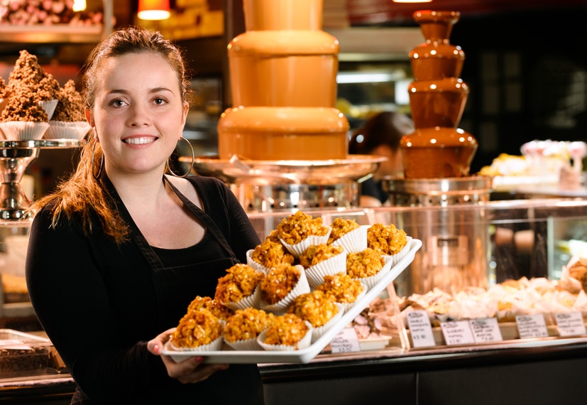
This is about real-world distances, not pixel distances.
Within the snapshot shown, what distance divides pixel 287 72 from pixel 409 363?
1.07 m

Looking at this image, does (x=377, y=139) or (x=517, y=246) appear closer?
(x=517, y=246)

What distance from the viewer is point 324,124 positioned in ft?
8.66

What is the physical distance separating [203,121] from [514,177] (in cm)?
296

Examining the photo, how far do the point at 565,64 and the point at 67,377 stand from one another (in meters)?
9.40

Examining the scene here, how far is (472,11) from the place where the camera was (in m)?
7.73

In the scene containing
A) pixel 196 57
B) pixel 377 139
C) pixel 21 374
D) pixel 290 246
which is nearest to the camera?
pixel 290 246

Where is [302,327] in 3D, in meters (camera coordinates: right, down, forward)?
(0.02, 0.24, 1.44)

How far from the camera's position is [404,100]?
8758mm

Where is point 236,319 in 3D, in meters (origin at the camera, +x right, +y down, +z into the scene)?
(-0.11, 0.23, 1.47)

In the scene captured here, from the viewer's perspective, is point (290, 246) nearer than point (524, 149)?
Yes

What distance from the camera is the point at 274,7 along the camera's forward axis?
2715 millimetres

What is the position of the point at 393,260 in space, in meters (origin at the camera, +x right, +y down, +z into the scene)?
(0.23, 0.13, 1.77)

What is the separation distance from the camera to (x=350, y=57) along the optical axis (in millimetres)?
8047

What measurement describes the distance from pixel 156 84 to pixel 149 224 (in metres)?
0.32

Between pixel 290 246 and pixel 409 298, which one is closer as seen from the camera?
pixel 290 246

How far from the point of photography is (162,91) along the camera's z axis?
5.44 feet

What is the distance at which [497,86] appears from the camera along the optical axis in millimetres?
10133

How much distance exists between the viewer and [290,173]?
2521 mm

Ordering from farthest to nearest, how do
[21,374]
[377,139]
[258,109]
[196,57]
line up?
1. [196,57]
2. [377,139]
3. [258,109]
4. [21,374]

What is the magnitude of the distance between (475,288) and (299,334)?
160 cm

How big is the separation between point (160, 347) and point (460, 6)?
6787 mm

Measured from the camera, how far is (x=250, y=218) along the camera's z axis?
8.26ft
